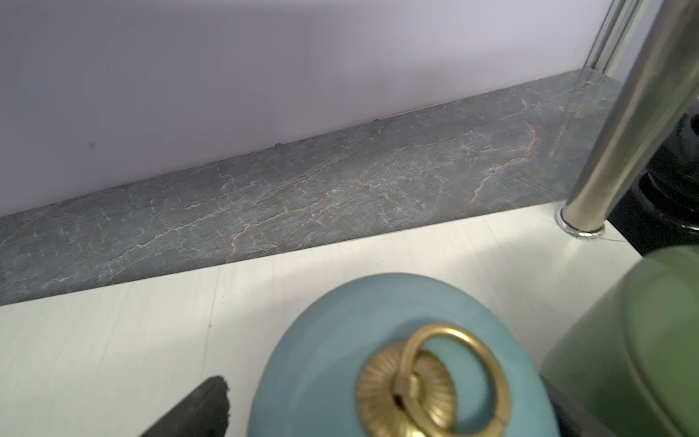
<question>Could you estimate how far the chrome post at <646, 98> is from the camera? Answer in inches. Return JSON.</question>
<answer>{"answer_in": 5.5}</answer>
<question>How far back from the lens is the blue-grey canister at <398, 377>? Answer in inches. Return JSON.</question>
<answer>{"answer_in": 2.5}</answer>
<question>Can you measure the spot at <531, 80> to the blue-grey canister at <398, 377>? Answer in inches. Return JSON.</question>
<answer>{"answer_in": 24.3}</answer>
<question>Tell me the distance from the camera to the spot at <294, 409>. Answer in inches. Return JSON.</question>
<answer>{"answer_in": 2.7}</answer>
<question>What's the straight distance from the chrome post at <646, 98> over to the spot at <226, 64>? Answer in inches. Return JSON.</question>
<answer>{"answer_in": 15.1}</answer>
